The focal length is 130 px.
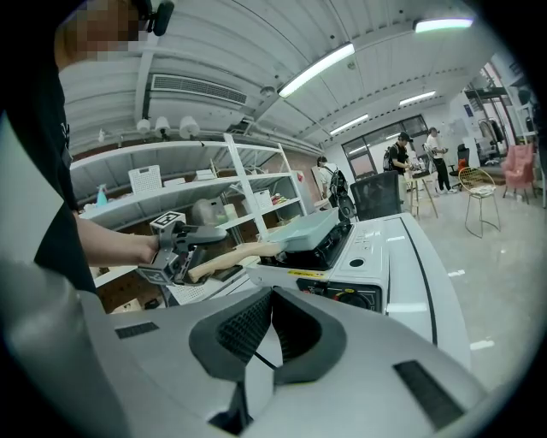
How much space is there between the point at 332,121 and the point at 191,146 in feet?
12.83

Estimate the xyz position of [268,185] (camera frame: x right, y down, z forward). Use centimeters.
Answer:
(-7.9, -67.8, 232.5)

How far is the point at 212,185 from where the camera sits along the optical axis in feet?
3.59

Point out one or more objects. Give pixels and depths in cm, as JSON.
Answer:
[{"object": "stove", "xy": [367, 257], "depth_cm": 18.6}]

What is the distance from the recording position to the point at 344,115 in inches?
113.99

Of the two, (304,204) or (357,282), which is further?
(304,204)

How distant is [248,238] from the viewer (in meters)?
1.99

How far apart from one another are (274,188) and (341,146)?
463.6cm

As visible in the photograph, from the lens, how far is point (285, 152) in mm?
3575

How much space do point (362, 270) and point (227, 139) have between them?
1.65 m

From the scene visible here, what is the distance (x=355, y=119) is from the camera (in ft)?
9.52

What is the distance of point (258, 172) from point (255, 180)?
0.676 feet

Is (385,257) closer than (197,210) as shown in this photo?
Yes

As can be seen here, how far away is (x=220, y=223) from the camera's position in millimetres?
1117

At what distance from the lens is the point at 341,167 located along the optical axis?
498.4 centimetres

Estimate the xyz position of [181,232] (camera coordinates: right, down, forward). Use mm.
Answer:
(-192, 22, 238)

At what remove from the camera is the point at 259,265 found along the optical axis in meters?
0.34

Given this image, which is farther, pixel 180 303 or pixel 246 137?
pixel 246 137
